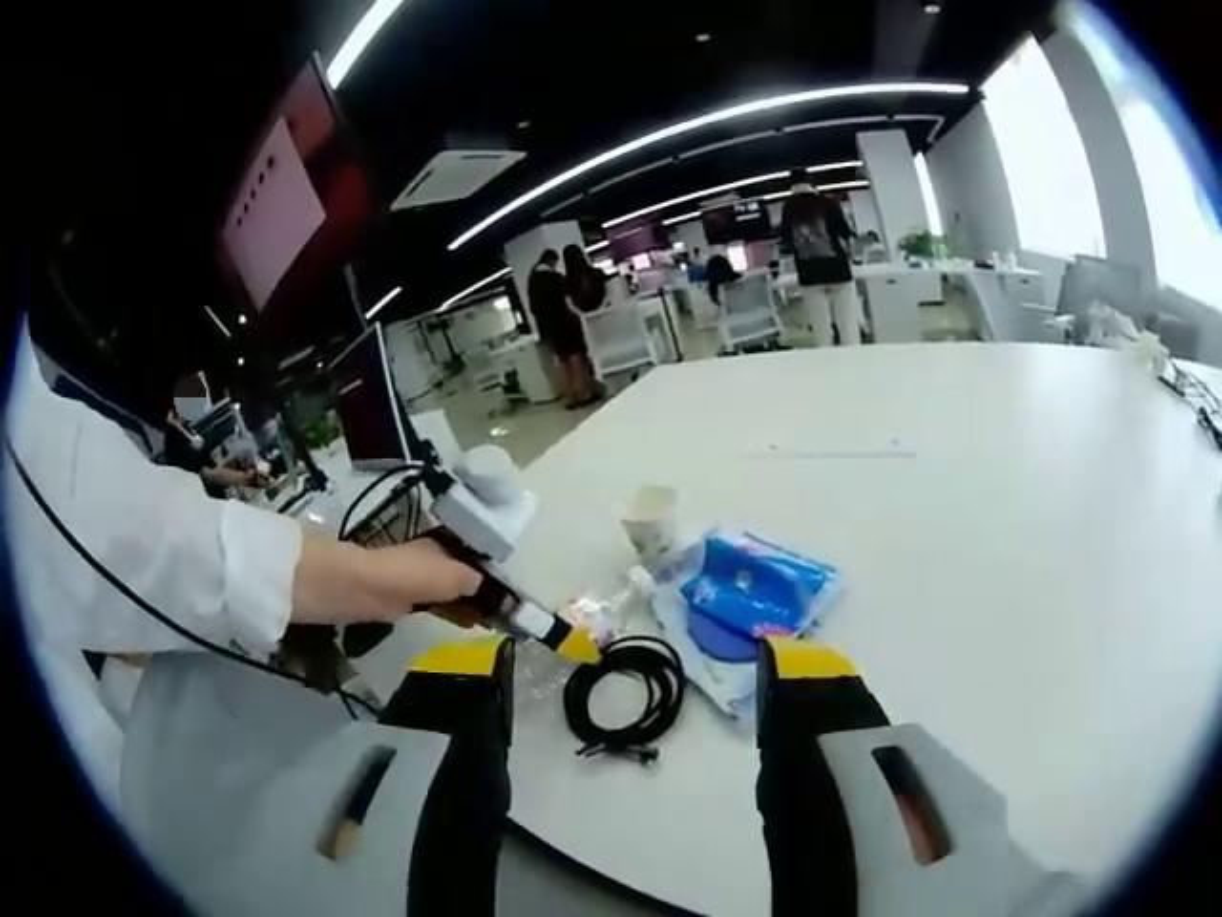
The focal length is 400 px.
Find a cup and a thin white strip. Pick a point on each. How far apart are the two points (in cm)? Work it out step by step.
Cup: at (646, 520), depth ≈ 44.9 cm
Thin white strip: at (684, 125), depth ≈ 294.6 cm
Offset in the image plane ≈ 352.9 cm
Depth offset = 294.6 − 44.9 = 249.7 cm
Distance = √(offset in the image plane² + depth offset²) = √(352.9² + 249.7²) = 432.3 cm
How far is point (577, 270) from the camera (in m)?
3.173
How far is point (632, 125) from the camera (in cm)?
305.9
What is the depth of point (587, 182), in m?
4.719
